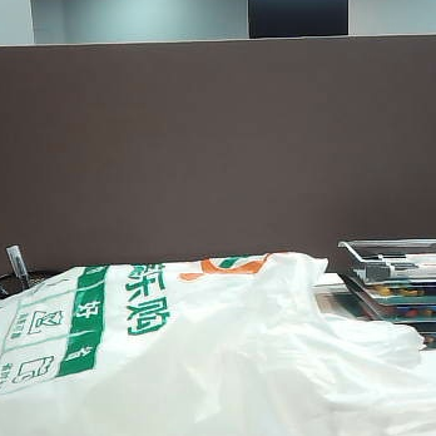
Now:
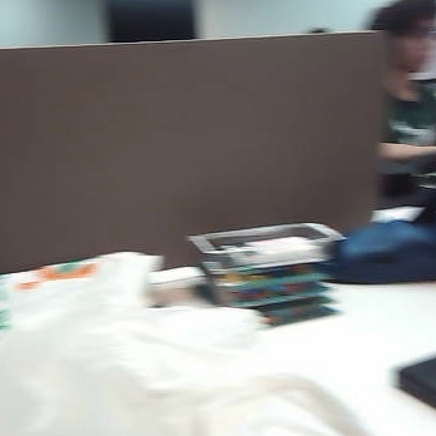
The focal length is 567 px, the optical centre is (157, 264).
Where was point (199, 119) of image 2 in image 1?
[360, 120]
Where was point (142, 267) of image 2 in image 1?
[312, 269]
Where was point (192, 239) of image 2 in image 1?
[345, 245]
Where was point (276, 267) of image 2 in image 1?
[433, 283]
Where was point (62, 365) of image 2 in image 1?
[227, 360]
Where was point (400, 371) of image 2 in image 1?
out of view
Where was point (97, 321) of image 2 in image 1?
[267, 321]
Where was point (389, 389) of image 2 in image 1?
out of view
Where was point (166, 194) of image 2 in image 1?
[314, 196]
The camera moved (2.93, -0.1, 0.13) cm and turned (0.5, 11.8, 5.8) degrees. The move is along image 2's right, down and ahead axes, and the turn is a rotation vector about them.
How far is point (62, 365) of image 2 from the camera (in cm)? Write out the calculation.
In image 1: (227, 360)
Lens distortion: small
Corrected for the turn = (227, 360) rotated by (-0.5, -11.8, -5.8) degrees = (120, 363)
Shift in x = 120 - 62 = 58 px
Pixels from centre = 120 - 157 = -37 px
Depth = (focal length * move right - pixels from centre * move ahead) / shift = (567 * 2.93 - (-37) * 0.13) / 58 = (1661.31 - (-4.81)) / 58 = 1666.12 / 58 = 28.7 cm
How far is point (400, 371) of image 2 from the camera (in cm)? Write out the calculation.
In image 1: out of view, so can't triangulate
Depth by eye ~ 51.3 cm
